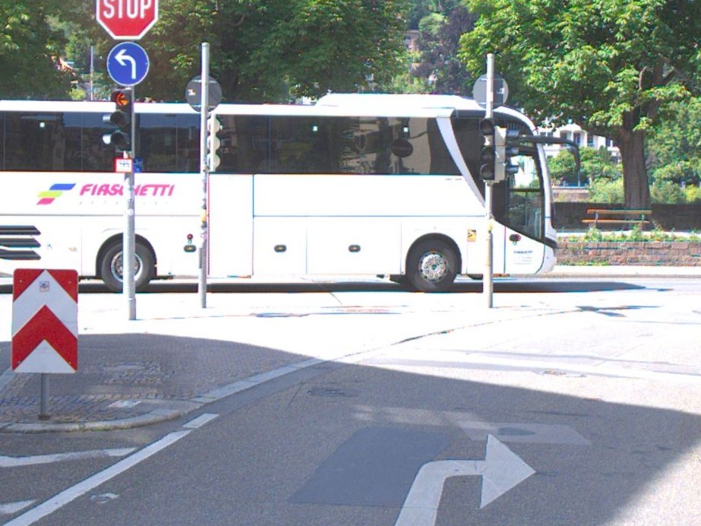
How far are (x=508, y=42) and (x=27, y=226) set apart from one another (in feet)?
84.9

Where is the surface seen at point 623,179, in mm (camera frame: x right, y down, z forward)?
(9444, -2735, 42503)

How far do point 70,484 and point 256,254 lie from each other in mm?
16697

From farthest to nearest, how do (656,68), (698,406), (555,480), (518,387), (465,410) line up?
(656,68), (518,387), (698,406), (465,410), (555,480)

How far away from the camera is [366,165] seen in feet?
79.5

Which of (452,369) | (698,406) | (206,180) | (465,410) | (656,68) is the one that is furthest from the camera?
(656,68)

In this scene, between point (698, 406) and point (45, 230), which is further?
point (45, 230)

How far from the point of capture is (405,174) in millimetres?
24423

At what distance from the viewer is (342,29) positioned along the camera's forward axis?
3554 cm

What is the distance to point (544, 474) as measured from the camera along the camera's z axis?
8.07m

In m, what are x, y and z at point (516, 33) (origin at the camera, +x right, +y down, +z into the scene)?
(5.64, -7.38, 41.47)

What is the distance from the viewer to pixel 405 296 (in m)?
23.4

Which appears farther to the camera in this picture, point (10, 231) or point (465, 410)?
point (10, 231)

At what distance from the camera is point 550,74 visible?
40333mm

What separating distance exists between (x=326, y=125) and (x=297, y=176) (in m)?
1.17

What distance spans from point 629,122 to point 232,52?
1384 centimetres

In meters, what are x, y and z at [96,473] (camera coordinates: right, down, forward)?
(-1.60, 1.26, 7.72)

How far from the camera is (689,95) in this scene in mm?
37869

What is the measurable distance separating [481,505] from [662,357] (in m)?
8.67

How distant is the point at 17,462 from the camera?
8.38 m

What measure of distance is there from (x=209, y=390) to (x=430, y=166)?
548 inches

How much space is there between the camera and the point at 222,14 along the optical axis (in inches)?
1370
